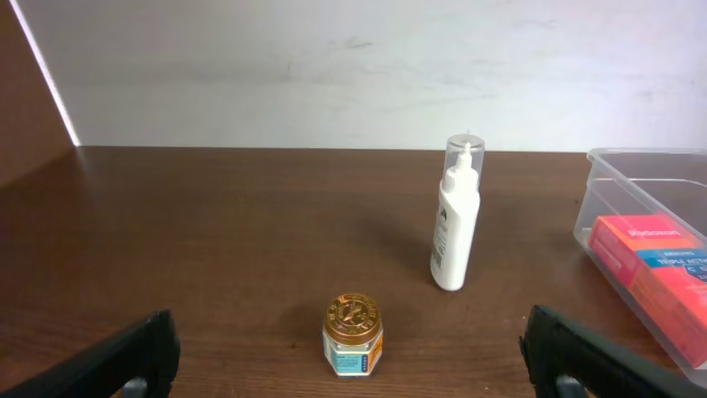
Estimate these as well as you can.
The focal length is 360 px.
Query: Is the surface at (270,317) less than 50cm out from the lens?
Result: Yep
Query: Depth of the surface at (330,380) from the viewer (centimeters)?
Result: Approximately 26.5cm
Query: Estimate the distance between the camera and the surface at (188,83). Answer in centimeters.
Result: Approximately 60.1cm
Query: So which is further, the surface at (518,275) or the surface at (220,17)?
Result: The surface at (220,17)
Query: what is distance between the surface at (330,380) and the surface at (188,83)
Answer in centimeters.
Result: Approximately 54.1cm
